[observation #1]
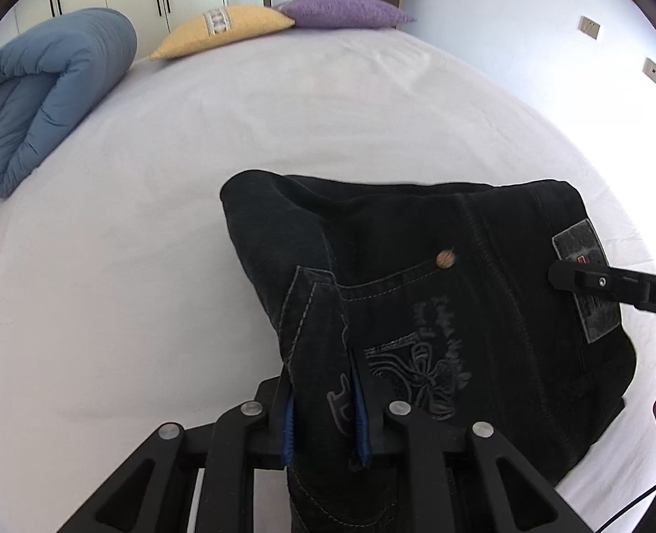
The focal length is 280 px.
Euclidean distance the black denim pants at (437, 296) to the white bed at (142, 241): 22.9 cm
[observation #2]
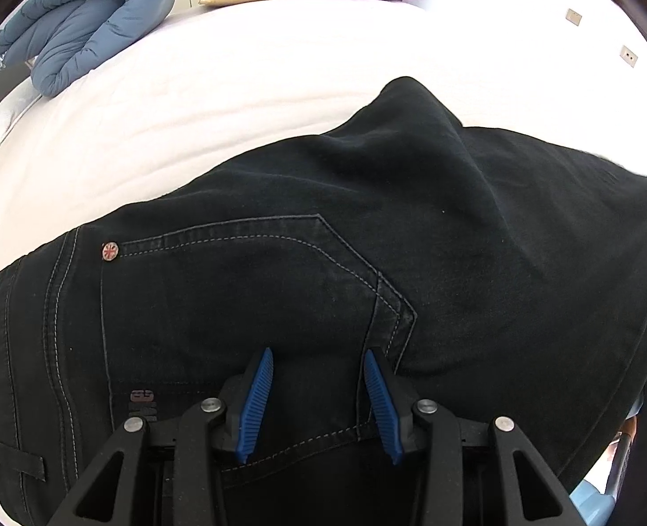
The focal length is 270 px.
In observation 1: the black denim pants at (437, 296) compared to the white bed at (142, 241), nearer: The black denim pants
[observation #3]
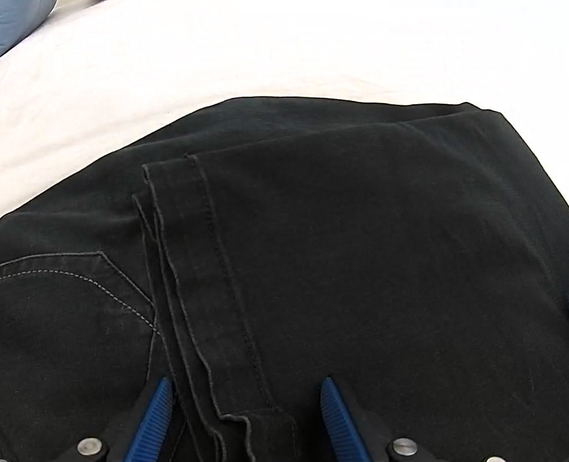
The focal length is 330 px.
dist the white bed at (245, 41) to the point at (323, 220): 28.3 cm
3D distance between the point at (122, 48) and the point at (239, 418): 44.2 cm
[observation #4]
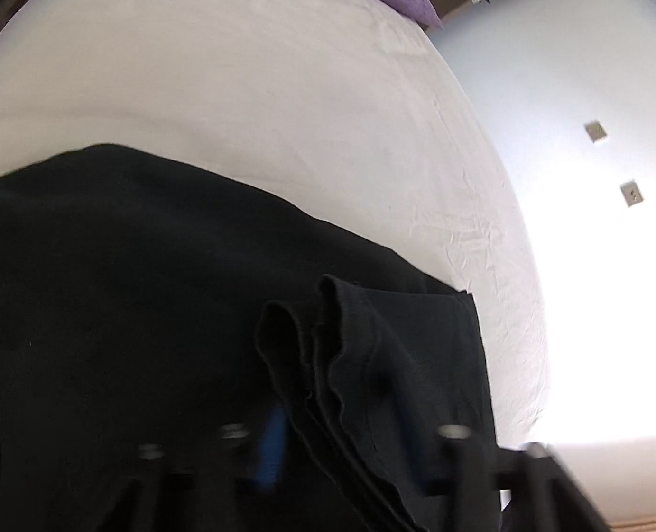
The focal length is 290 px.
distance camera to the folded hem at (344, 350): 12.8 cm
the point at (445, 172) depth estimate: 31.3 cm
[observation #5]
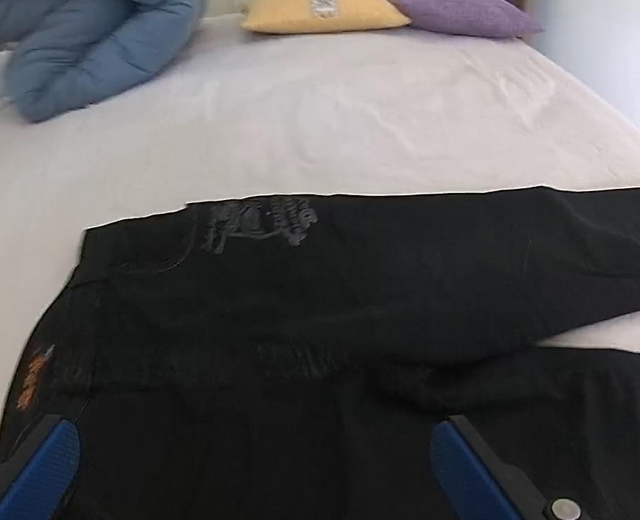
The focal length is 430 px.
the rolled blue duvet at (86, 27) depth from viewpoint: 63.2 cm
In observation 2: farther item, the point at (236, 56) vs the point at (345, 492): The point at (236, 56)
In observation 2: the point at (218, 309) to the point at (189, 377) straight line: 3.9 cm
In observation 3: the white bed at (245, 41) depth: 33.0 cm
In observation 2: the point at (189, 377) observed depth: 11.6 cm
